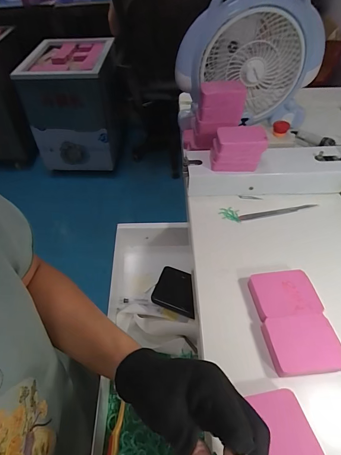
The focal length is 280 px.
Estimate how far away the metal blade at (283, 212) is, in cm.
45.6
